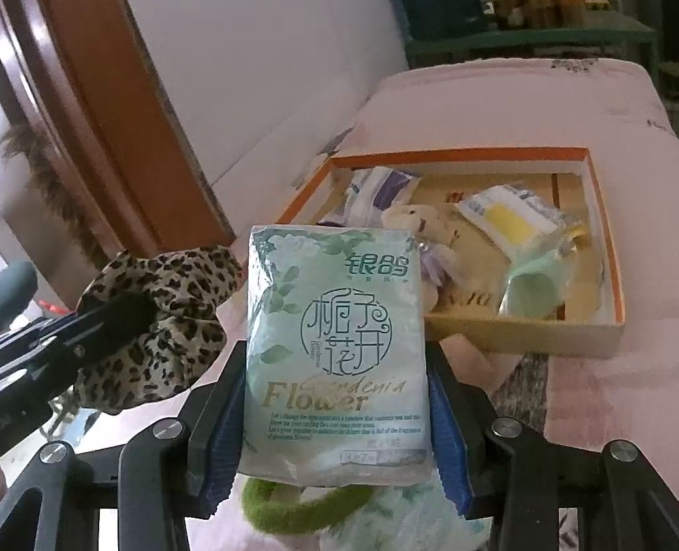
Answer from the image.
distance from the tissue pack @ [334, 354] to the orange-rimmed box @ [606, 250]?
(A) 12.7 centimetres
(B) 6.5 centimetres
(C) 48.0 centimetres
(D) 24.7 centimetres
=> D
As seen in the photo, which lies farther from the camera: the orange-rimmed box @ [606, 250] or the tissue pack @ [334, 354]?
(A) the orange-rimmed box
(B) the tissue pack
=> A
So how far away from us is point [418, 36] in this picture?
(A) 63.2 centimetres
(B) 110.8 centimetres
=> B
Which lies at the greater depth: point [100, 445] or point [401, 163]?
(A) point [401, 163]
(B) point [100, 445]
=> A
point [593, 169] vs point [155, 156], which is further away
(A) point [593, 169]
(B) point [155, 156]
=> B
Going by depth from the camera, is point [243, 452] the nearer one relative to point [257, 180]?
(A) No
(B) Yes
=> B
